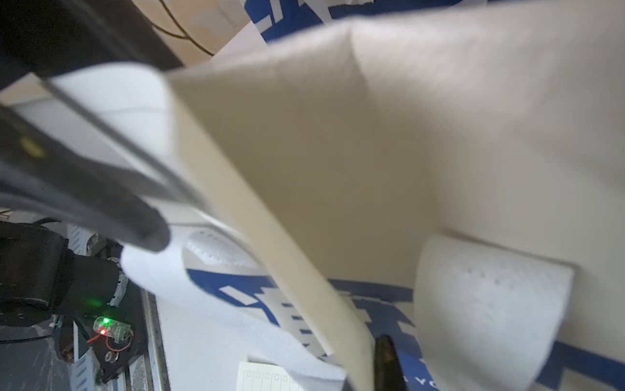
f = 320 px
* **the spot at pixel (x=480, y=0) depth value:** 182 mm.
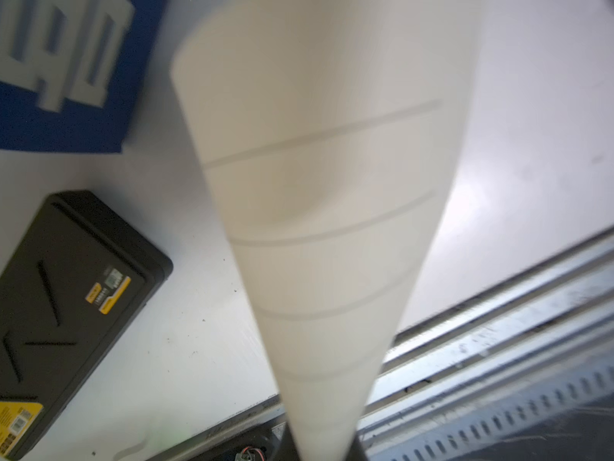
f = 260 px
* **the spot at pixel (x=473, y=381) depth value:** 216 mm.
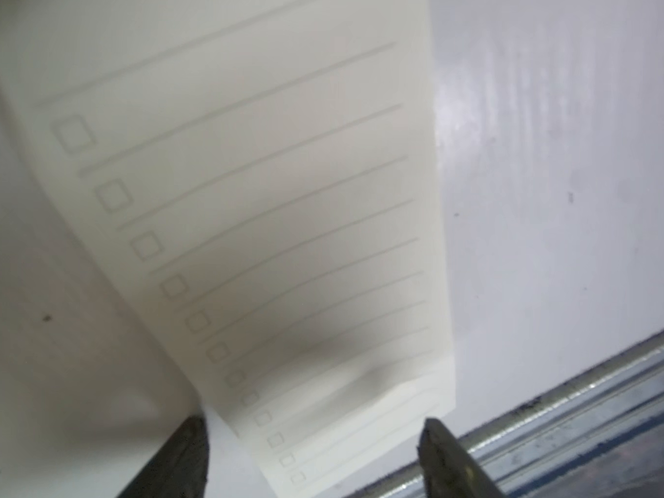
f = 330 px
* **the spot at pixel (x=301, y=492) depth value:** 127 mm.
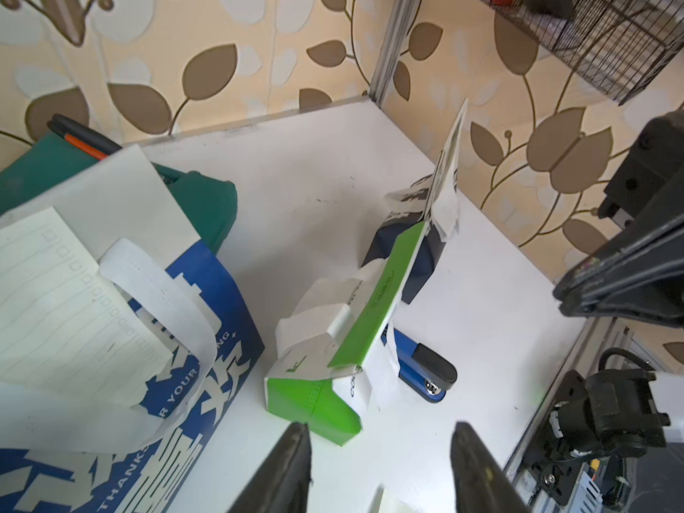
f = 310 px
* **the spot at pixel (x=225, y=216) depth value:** 467 mm.
